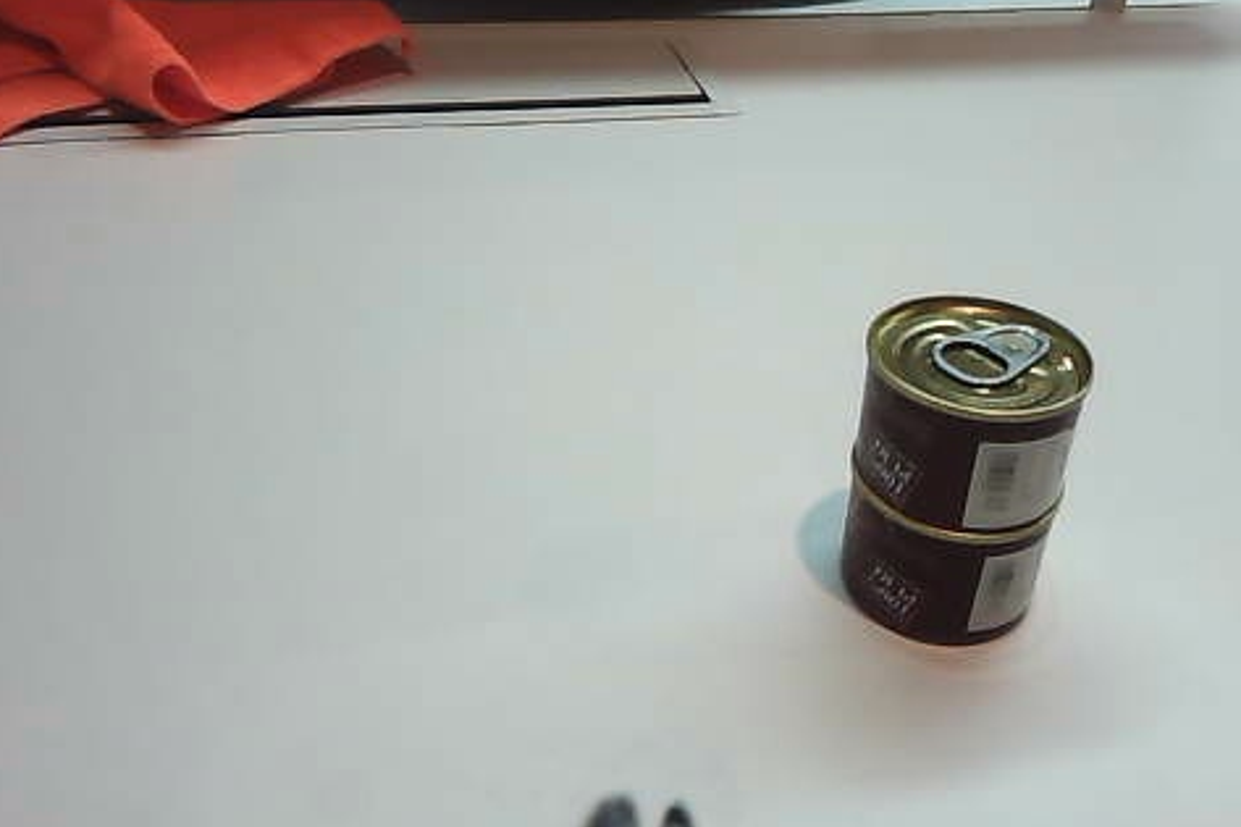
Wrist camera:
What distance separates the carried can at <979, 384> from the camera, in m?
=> About 0.273 m
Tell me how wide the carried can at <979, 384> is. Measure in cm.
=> About 4.8 cm
